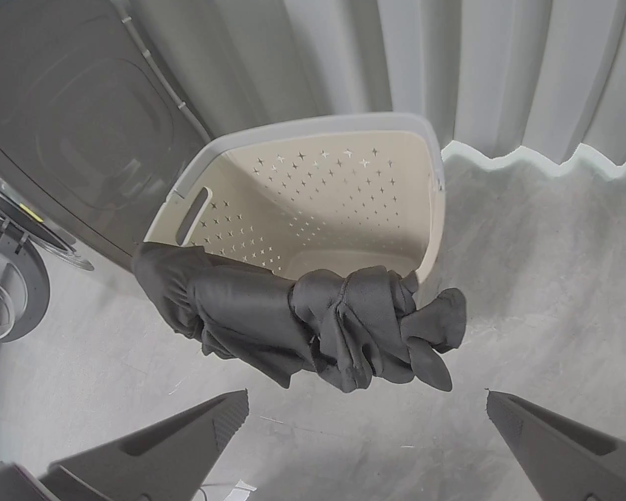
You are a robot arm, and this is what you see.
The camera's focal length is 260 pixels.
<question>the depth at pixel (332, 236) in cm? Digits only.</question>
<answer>59.4</answer>
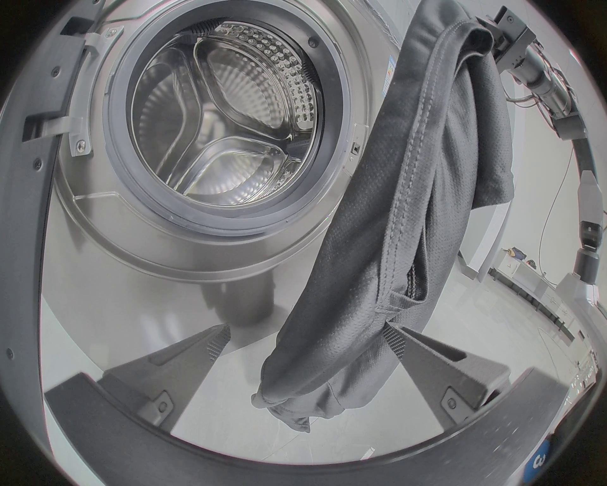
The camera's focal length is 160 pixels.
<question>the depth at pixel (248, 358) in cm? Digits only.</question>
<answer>32.7</answer>
